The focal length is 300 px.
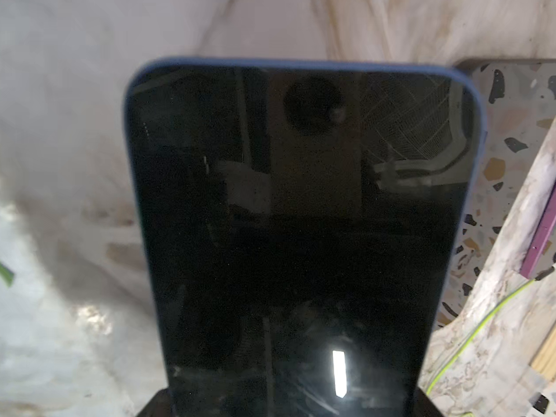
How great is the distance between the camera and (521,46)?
11.7 cm

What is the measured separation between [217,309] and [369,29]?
0.083m

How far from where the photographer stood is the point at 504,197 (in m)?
0.143

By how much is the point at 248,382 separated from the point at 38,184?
67mm

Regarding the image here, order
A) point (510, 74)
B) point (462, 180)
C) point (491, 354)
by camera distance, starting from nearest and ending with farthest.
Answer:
point (462, 180), point (510, 74), point (491, 354)

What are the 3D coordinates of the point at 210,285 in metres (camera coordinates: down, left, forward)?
(0.017, 0.016, 0.068)

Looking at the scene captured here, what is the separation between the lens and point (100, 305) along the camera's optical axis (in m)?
0.087

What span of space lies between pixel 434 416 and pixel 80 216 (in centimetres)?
9.9

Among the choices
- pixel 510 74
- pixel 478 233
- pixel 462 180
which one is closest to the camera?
pixel 462 180

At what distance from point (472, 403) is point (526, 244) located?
0.889ft

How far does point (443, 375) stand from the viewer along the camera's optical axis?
0.254 m

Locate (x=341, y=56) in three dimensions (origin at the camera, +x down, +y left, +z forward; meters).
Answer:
(-0.040, -0.018, 0.088)

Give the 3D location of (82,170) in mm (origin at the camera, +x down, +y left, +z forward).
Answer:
(-8, 45, 72)

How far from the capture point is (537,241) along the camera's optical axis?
0.202m

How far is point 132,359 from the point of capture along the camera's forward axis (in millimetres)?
100

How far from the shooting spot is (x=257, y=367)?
75 millimetres

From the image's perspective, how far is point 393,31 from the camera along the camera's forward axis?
0.299ft

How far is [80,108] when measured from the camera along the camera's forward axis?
0.222 ft

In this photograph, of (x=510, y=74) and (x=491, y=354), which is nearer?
(x=510, y=74)

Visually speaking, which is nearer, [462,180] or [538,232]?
[462,180]

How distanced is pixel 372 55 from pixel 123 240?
0.286 ft

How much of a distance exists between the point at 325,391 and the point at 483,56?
121 millimetres

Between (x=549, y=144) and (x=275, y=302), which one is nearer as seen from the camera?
(x=275, y=302)
